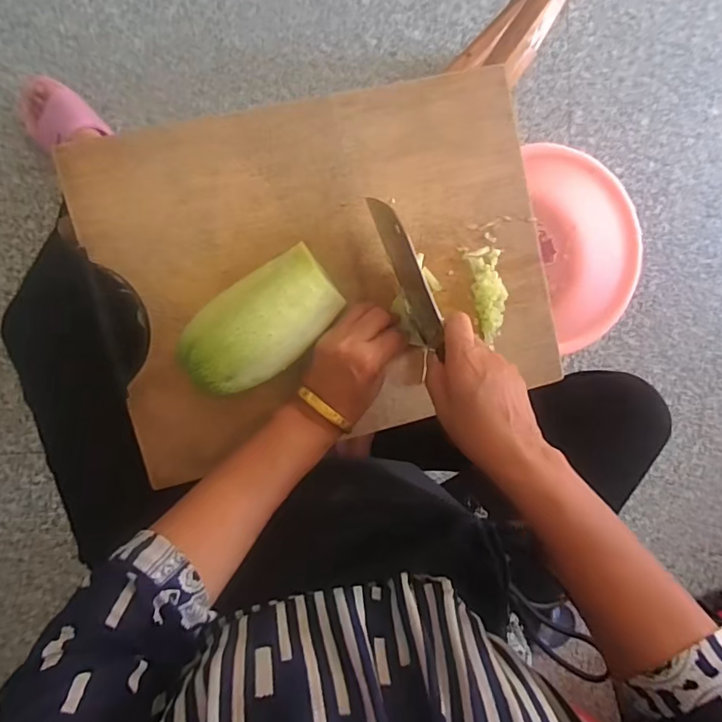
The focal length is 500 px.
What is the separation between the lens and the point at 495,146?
1.489 ft

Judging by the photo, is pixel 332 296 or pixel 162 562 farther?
pixel 332 296

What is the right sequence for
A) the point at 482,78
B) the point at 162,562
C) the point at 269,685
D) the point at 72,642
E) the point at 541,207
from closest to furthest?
1. the point at 269,685
2. the point at 72,642
3. the point at 162,562
4. the point at 482,78
5. the point at 541,207

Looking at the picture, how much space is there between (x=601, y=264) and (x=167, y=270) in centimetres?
70.4

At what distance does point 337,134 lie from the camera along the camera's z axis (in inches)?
16.95

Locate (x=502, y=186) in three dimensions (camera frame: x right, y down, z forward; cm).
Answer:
(13.0, -16.1, 45.9)

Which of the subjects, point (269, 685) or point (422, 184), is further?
point (422, 184)

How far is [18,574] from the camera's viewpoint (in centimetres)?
79.5

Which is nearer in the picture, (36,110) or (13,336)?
(13,336)

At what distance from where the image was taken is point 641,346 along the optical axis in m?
0.922

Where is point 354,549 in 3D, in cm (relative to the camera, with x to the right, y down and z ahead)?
(-0.5, 14.7, 38.9)

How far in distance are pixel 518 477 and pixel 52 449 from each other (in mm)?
412

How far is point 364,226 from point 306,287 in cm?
10.4

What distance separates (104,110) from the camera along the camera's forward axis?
0.765 meters

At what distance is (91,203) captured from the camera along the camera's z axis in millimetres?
400

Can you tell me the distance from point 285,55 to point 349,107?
0.473 metres

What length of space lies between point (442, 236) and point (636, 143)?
66.2cm

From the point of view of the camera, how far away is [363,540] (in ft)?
1.283

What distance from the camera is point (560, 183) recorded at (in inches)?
32.90

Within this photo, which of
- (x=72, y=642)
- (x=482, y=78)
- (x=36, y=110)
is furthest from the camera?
(x=36, y=110)

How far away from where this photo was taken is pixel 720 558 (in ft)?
3.198

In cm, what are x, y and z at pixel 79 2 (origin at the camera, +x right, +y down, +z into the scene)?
(-43.2, -55.0, 76.3)

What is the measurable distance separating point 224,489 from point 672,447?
934mm
